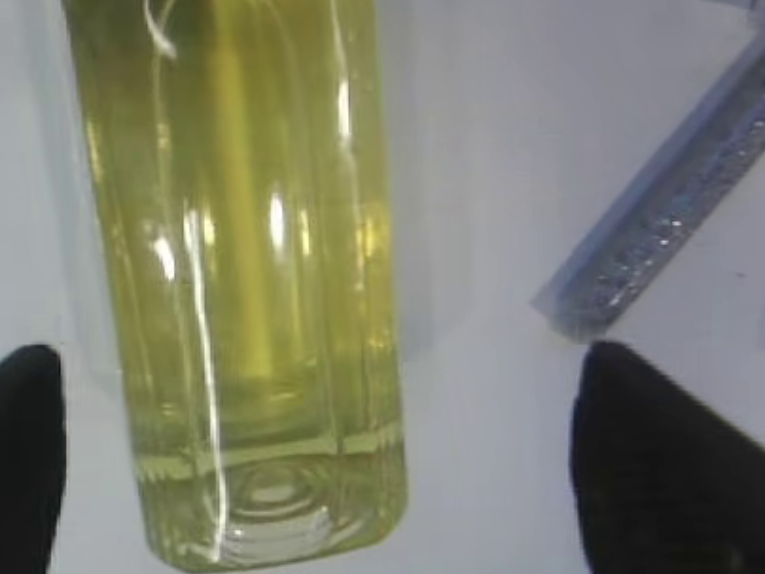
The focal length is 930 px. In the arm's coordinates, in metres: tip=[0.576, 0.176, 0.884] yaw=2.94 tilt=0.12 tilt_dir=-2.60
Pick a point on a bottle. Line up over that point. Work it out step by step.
Bottle: pixel (231, 196)
Spot straight below the gripper: (288, 236)
Gap right in the picture ≈ -0.011 m
Gap up in the picture ≈ 0.008 m
Picture right, in the arm's axes = (cos(yaw), sin(yaw)) = (cos(2.94), sin(2.94)) = (-0.980, 0.200)
Picture up, in the arm's axes = (-sin(yaw), cos(yaw)) = (-0.200, -0.980)
Move = gap right × picture right + gap up × picture up = -0.011 × (-0.980, 0.200) + 0.008 × (-0.200, -0.980) = (0.009, -0.010) m
Goal = tip + move = (0.576, 0.176) + (0.009, -0.010) = (0.585, 0.166) m
Length of the move = √(0.009² + (-0.010)²) = 0.013 m
Lined up already (within 0.02 m)? 0.013 < 0.02, so yes
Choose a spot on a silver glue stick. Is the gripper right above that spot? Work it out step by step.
Silver glue stick: pixel (701, 184)
Spot straight below the gripper: (288, 236)
Gap right in the picture ≈ 0.111 m
Gap up in the picture ≈ -0.008 m, after correcting for the viewing angle (in raw pixels, the point is above the landing spot)
Picture right, in the arm's axes = (cos(yaw), sin(yaw)) = (cos(2.94), sin(2.94)) = (-0.980, 0.200)
Picture up, in the arm's axes = (-sin(yaw), cos(yaw)) = (-0.200, -0.980)
Move = gap right × picture right + gap up × picture up = 0.111 × (-0.980, 0.200) + (-0.008) × (-0.200, -0.980) = (-0.107, 0.030) m
Goal = tip + move = (0.576, 0.176) + (-0.107, 0.030) = (0.469, 0.206) m
Length of the move = √((-0.107)² + 0.030²) = 0.111 m
Lined up (within 0.02 m)? 0.111 ≥ 0.02, so no
